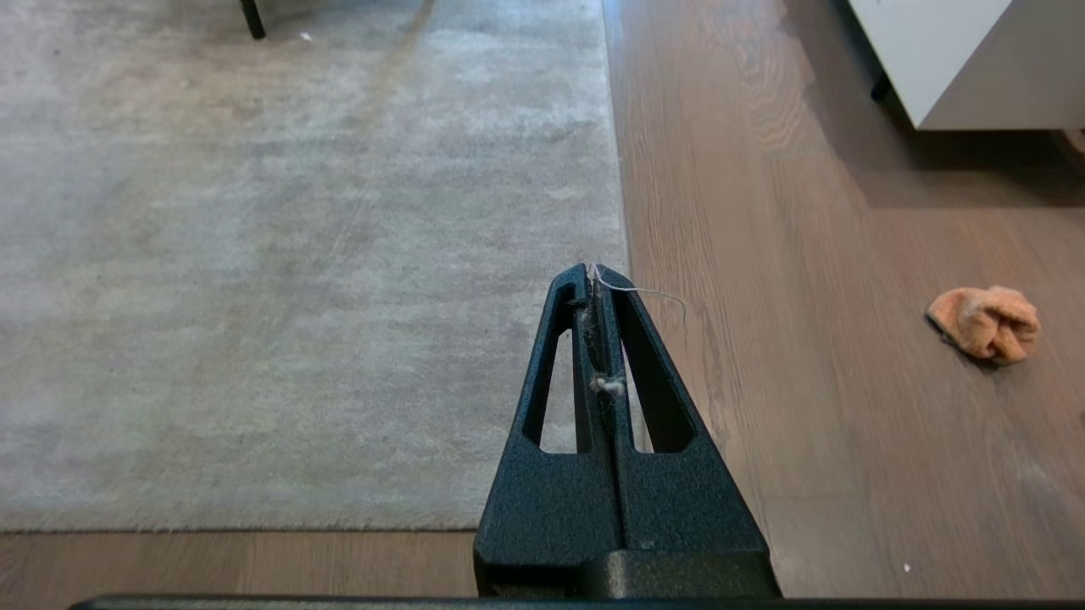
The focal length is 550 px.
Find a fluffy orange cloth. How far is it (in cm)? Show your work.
Location: (985, 318)
Opposite edges: (974, 357), (992, 286)
Size in pixels = √((992 - 974)² + (357 - 286)²) = 73 px
Physical size ≈ 10.4 cm
Depth = focal length × physical size / size in pixels = 550 × 10.4 / 73 = 78.4 cm
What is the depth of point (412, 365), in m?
0.786
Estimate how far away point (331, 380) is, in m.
0.775
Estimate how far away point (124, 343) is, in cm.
80.4
